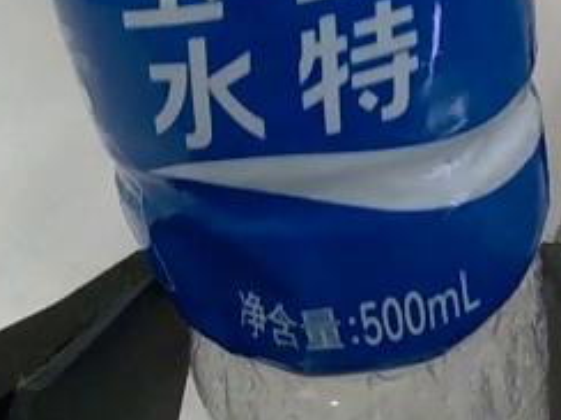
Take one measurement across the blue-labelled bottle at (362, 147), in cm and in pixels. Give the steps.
Physical size ~ 5.4 cm
Opposite edges: (123, 199), (538, 109)
Apparent size = sqrt((538 - 123)**2 + (199 - 109)**2) = 425 px
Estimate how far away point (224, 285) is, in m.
0.113
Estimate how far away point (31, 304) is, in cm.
37.6
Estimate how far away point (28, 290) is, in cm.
37.8
